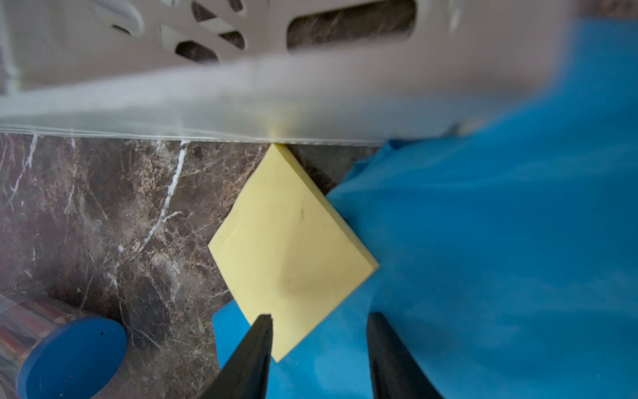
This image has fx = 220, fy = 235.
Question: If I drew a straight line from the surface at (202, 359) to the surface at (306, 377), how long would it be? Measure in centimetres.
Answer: 11.0 cm

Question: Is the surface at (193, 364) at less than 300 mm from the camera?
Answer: yes

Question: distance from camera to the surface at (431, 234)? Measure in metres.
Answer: 0.087 m

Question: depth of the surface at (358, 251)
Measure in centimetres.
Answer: 9.3 cm

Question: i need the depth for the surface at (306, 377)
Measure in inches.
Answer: 5.0 in

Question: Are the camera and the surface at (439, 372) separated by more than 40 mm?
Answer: yes

